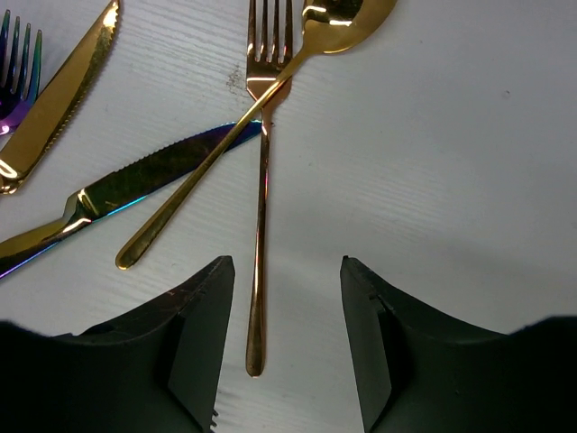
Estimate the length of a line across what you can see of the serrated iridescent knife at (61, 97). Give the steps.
True size ≈ 1.7 cm
Edges: (46, 87), (75, 107)
Size in the image = √((75 - 46)² + (107 - 87)²) = 35 px
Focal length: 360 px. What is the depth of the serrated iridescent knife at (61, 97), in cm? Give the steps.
Depth = focal length × true size / size in the image = 360 × 1.7 / 35 = 17.5 cm
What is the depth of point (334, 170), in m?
0.190
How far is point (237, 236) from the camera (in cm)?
19.5
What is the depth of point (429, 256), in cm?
19.7
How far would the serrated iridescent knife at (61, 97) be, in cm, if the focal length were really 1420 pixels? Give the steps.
Depth = focal length × true size / size in the image = 1420 × 1.7 / 35 = 69.0 cm
